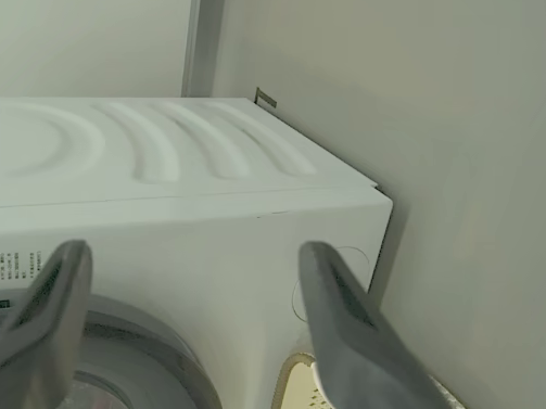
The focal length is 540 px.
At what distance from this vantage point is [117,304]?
46.6cm

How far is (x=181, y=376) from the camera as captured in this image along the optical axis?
0.515 metres

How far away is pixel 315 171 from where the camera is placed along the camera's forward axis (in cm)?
60.4

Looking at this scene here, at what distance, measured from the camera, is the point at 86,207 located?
1.468 ft
